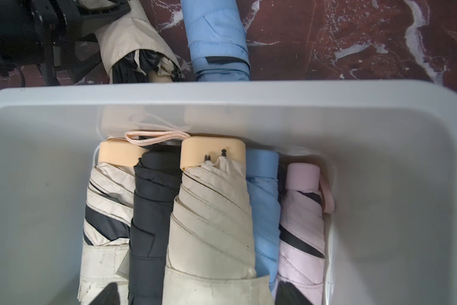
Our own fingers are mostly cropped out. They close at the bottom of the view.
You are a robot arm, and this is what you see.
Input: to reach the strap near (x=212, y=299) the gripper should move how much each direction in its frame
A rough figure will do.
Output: right 1 cm, down 4 cm and forward 2 cm
